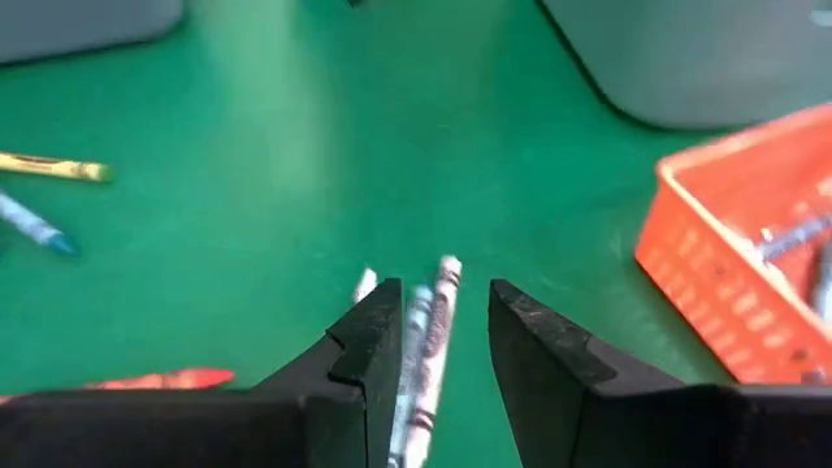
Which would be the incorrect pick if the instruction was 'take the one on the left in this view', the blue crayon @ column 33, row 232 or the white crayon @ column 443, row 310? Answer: the white crayon
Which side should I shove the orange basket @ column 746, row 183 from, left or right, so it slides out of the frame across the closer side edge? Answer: left
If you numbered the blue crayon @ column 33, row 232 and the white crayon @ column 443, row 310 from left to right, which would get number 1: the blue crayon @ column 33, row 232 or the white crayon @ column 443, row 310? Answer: the blue crayon
